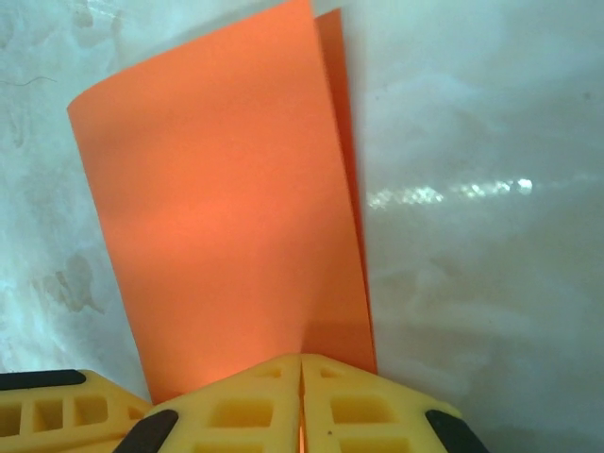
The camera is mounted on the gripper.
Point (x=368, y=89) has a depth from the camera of 0.073 m.
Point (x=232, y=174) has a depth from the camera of 0.095 m.
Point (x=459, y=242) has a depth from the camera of 0.068 m.
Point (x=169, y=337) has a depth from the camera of 0.125 m.
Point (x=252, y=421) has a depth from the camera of 0.072 m.
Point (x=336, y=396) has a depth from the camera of 0.069 m.
